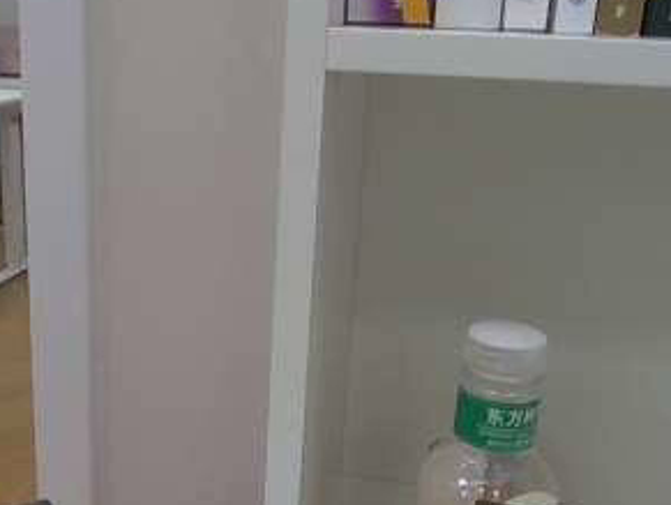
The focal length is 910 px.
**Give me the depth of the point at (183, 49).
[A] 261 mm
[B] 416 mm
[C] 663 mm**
[C] 663 mm

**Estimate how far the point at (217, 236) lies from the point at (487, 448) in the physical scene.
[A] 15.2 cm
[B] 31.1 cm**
[B] 31.1 cm

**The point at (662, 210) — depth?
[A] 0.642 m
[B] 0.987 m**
[A] 0.642 m

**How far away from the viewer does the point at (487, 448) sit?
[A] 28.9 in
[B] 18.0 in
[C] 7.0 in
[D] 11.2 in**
[B] 18.0 in

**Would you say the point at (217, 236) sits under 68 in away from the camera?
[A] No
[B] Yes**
[B] Yes

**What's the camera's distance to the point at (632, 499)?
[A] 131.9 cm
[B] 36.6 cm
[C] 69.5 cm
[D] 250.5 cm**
[C] 69.5 cm

